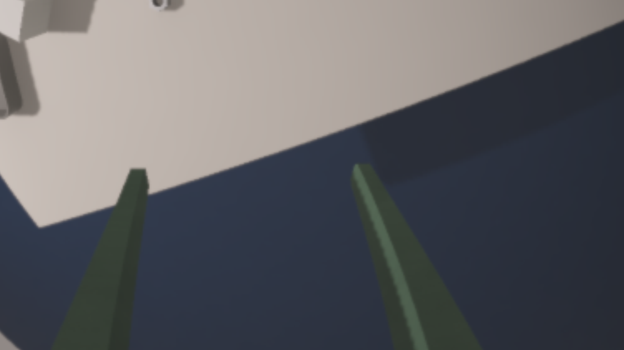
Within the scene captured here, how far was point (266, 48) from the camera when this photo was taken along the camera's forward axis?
317 millimetres

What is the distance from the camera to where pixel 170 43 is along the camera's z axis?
31.3 cm

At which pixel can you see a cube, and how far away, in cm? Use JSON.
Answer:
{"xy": [22, 10], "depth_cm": 23.7}

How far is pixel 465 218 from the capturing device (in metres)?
1.32

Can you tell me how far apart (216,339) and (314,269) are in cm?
91.5

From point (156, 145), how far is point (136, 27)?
0.14 metres

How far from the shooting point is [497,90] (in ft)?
3.40

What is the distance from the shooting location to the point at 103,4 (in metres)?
0.29

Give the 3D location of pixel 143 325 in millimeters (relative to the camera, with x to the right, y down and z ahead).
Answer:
(-1028, 1020, 1941)

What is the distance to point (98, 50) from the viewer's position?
1.031 feet

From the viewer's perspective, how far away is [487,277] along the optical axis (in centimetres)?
151.9

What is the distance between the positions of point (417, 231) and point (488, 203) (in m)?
0.31

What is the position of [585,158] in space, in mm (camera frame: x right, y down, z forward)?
(1152, -25, 1162)

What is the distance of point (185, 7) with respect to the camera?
293 millimetres
